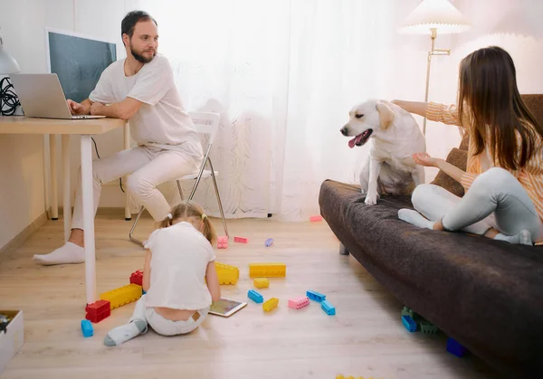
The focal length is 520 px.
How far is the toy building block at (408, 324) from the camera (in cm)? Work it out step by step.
Endpoints: (402, 315), (415, 331)
Actual size: about 7.8 cm
Size in the image = sqrt((415 - 402)^2 + (331 - 315)^2) = 21 px
Depth = focal length * actual size / size in the image = 520 * 7.8 / 21 = 193.1 cm
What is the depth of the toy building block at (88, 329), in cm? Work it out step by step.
Endpoints: (87, 319), (87, 337)
Actual size: about 6.4 cm
Size in the image = 337 - 319 = 18 px
Depth = focal length * actual size / size in the image = 520 * 6.4 / 18 = 184.9 cm
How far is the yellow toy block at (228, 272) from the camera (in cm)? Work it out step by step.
Endpoints: (216, 272), (239, 272)
Actual size: about 10.5 cm
Size in the image = 239 - 216 = 23 px
Depth = focal length * actual size / size in the image = 520 * 10.5 / 23 = 237.4 cm
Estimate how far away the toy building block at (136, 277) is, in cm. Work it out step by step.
Endpoints: (138, 269), (138, 285)
Actual size: about 6.8 cm
Size in the image = 285 - 269 = 16 px
Depth = focal length * actual size / size in the image = 520 * 6.8 / 16 = 221.0 cm
